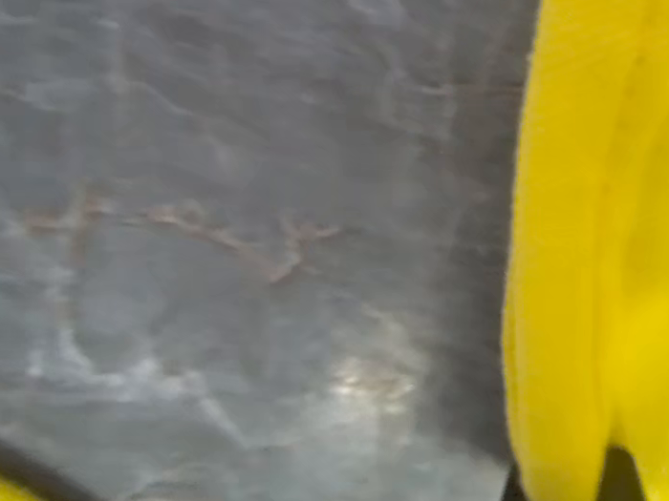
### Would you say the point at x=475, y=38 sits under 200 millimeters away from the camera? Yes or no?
yes

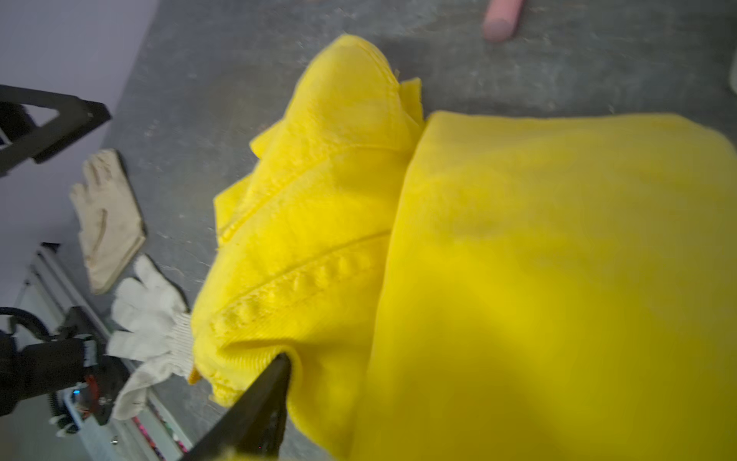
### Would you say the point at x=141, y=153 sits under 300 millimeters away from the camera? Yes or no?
no

